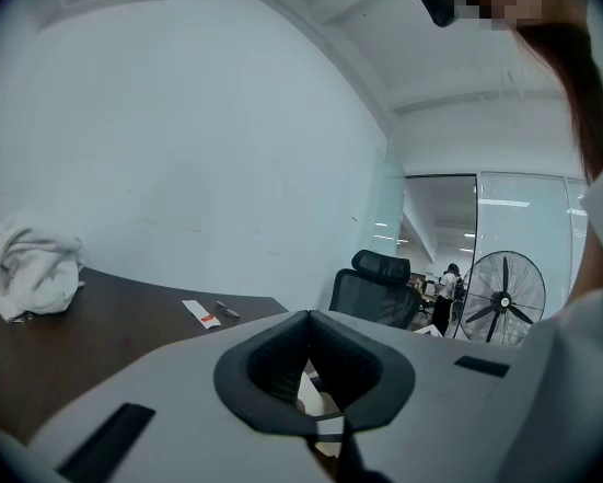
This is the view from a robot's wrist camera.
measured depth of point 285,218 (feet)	3
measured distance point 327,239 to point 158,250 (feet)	3
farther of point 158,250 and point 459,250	point 459,250
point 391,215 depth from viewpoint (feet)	6
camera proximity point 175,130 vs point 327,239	point 175,130
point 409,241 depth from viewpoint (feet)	16
